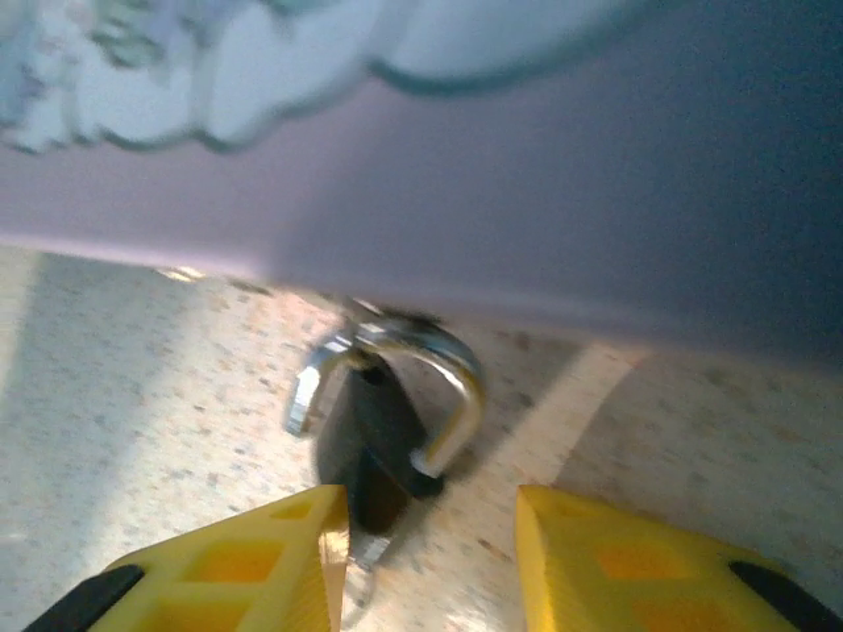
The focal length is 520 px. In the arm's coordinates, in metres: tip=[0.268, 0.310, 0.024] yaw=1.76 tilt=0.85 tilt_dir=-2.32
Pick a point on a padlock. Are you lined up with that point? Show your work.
Padlock: at (374, 441)
Going straight down, the gripper lands at: (466, 503)
Gap right in the picture ≈ -0.006 m
Gap up in the picture ≈ 0.013 m
Picture right, in the arm's axes = (cos(yaw), sin(yaw)) = (cos(1.76), sin(1.76)) = (-0.188, 0.982)
Picture up, in the arm's axes = (-sin(yaw), cos(yaw)) = (-0.982, -0.188)
Move = gap right × picture right + gap up × picture up = -0.006 × (-0.188, 0.982) + 0.013 × (-0.982, -0.188) = (-0.012, -0.008) m
Target = tip + move = (0.268, 0.310) + (-0.012, -0.008) = (0.256, 0.302) m
Distance to move = √((-0.012)² + (-0.008)²) = 0.014 m
Lined up (within 0.02 m)? 0.014 < 0.02, so yes
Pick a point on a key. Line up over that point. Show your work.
Key: at (366, 561)
Going straight down, the gripper lands at: (466, 503)
Gap right in the picture ≈ -0.023 m
Gap up in the picture ≈ -0.013 m
Picture right, in the arm's axes = (cos(yaw), sin(yaw)) = (cos(1.76), sin(1.76)) = (-0.188, 0.982)
Picture up, in the arm's axes = (-sin(yaw), cos(yaw)) = (-0.982, -0.188)
Move = gap right × picture right + gap up × picture up = -0.023 × (-0.188, 0.982) + (-0.013) × (-0.982, -0.188) = (0.017, -0.020) m
Target = tip + move = (0.268, 0.310) + (0.017, -0.020) = (0.285, 0.290) m
Distance to move = √(0.017² + (-0.020)²) = 0.026 m
Lined up before moving (within 0.02 m)? 0.026 ≥ 0.02, so no
